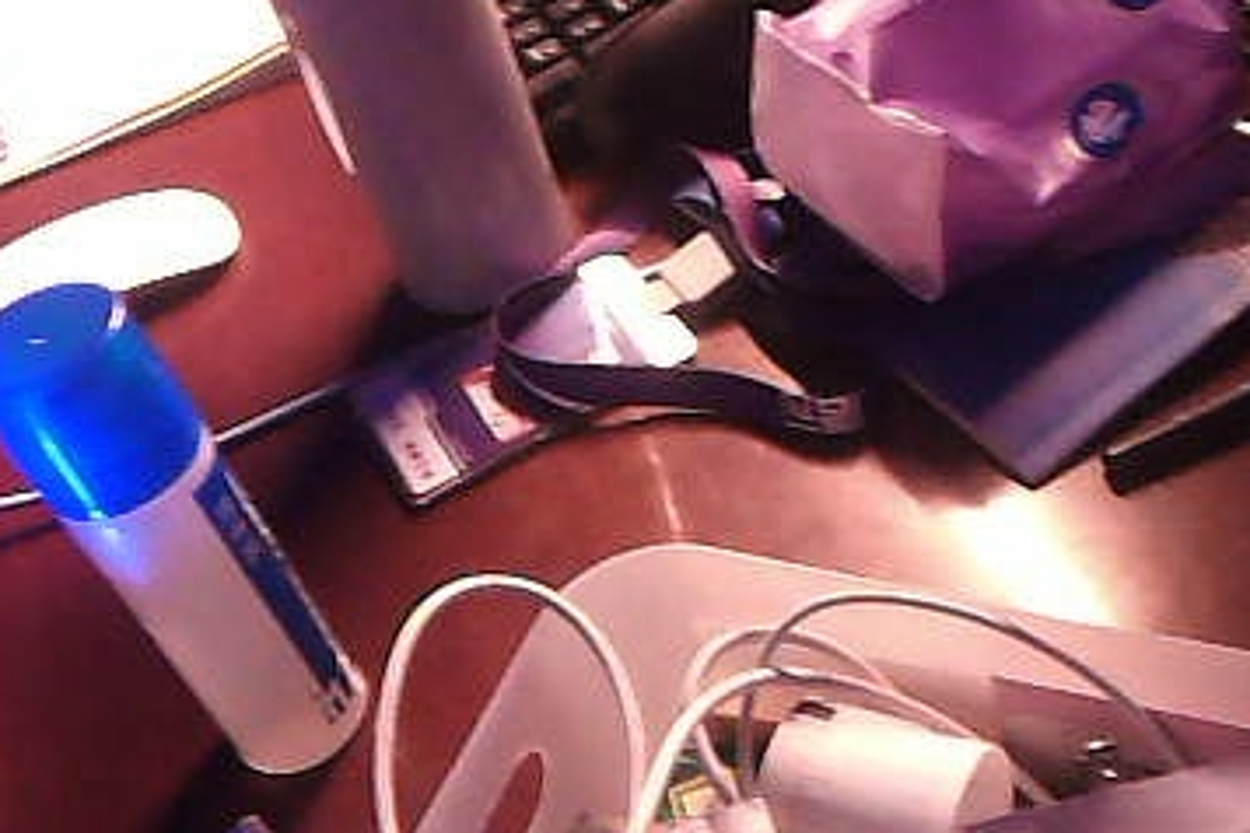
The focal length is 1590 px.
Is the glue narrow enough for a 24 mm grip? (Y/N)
N
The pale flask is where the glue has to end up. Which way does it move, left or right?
right
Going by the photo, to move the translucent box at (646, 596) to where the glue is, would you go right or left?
left
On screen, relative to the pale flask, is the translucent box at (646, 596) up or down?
down
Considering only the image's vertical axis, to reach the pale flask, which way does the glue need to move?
up
